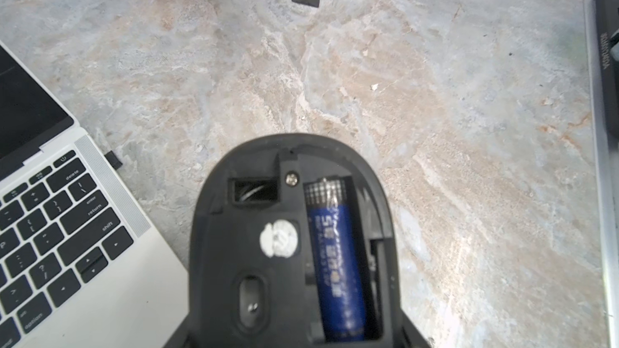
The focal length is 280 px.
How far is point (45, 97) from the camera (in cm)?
22.4
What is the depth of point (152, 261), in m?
0.188
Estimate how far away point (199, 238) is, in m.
0.075
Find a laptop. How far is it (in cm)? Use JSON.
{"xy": [45, 305], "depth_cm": 17.7}
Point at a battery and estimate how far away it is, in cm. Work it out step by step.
Pixel: (338, 281)
Edges: (314, 263), (356, 257)
Size in pixels = sqrt((356 - 314)^2 + (263 - 257)^2) = 42 px
Physical size: about 1.1 cm
Distance from the camera = focal length * physical size / size in pixels = 280 * 1.1 / 42 = 7.3 cm
